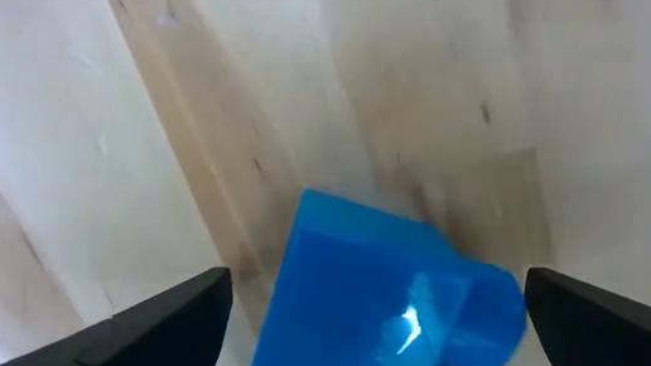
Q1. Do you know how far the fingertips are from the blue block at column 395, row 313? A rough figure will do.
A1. 0.02 m in a straight line.

